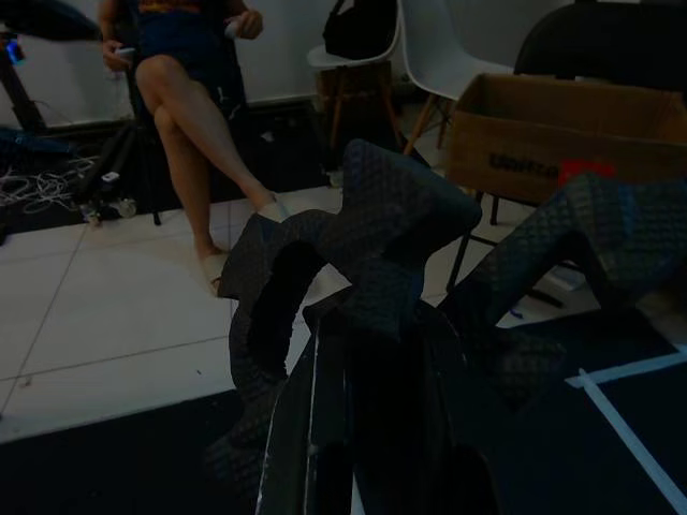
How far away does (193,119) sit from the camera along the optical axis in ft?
3.64

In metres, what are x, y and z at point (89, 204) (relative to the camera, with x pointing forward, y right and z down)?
(1.525, -0.899, -0.172)

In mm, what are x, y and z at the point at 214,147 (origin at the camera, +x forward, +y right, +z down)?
(1138, -343, -276)

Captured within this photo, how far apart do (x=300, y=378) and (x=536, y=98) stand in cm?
110.9

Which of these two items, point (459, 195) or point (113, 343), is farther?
point (113, 343)

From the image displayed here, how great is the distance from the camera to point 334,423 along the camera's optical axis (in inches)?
2.62

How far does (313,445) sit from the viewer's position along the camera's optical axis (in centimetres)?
6.4

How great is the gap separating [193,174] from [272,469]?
1238 mm

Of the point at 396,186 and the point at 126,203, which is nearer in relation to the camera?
the point at 396,186

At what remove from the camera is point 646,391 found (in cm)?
93.3

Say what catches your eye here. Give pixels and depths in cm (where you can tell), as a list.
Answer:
- seated person [188,65]
- foam [364,268]: 8.7 cm

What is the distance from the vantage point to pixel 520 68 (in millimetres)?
1072

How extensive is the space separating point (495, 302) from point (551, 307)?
1159 mm

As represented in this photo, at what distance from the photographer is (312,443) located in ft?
0.21

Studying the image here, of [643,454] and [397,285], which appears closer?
[397,285]

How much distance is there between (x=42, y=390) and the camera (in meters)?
1.05

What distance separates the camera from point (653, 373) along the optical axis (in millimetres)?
962

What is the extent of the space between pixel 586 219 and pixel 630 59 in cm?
113.9
